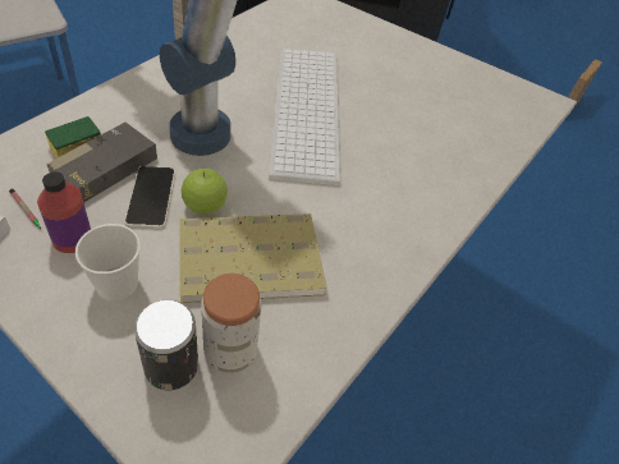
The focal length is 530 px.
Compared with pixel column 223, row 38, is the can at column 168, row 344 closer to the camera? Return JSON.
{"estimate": true}
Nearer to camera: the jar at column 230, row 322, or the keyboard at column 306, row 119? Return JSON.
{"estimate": "jar"}
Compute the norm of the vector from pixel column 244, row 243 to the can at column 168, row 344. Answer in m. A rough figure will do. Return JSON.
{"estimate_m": 0.26}
